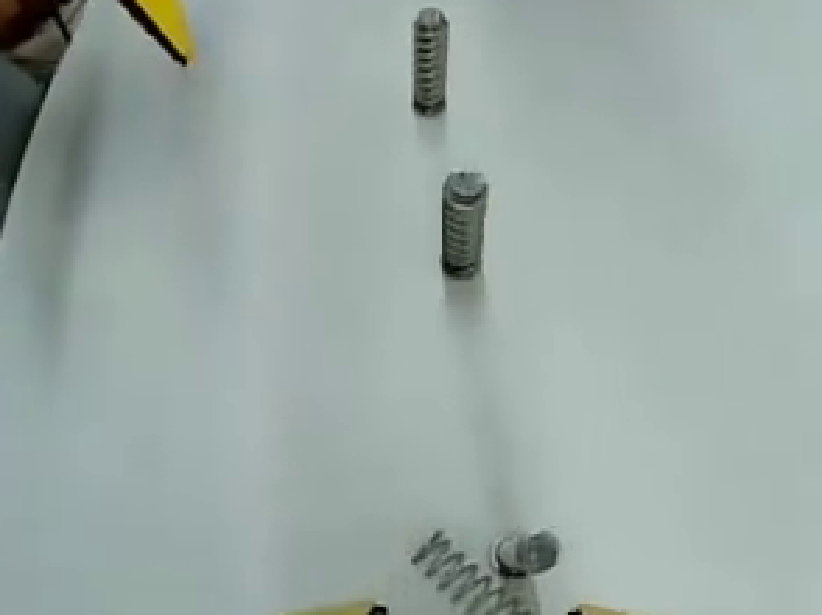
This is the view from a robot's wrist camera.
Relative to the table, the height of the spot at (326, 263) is 0.0 cm.
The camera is 21.2 cm above the table.
